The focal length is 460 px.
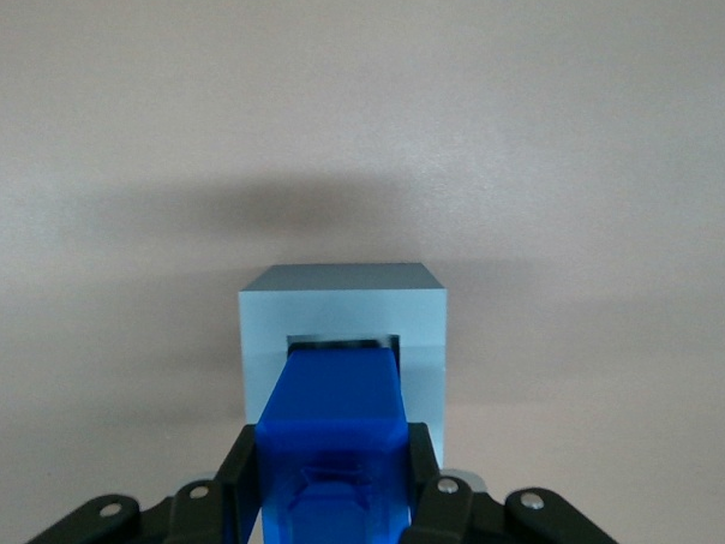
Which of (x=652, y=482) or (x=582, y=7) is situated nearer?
(x=582, y=7)

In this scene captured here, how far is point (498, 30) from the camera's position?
25.8 cm

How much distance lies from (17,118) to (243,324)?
0.193 m

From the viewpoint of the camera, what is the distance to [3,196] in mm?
272

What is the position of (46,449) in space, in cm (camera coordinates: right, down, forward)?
(-20.4, 11.4, 29.6)

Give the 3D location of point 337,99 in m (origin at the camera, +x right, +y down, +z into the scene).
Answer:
(-0.014, -0.098, 0.264)

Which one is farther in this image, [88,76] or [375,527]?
[88,76]

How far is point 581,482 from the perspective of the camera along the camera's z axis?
301mm

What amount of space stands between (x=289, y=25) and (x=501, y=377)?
0.796 feet

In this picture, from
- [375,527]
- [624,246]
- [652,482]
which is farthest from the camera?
[652,482]

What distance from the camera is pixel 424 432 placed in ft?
0.445

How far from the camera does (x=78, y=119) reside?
265 mm

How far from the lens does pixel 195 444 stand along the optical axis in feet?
0.973

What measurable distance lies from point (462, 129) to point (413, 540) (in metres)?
0.233

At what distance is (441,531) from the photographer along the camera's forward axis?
0.084 metres

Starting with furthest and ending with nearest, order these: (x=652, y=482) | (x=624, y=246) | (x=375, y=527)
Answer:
(x=652, y=482) → (x=624, y=246) → (x=375, y=527)

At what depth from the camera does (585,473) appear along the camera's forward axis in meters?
0.300

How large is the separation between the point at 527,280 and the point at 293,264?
14.2cm

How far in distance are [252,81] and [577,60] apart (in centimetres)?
18.5

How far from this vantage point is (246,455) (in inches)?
5.04

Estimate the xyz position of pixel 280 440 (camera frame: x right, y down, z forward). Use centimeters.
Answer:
(-2.4, 5.0, 13.6)

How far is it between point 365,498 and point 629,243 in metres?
0.232
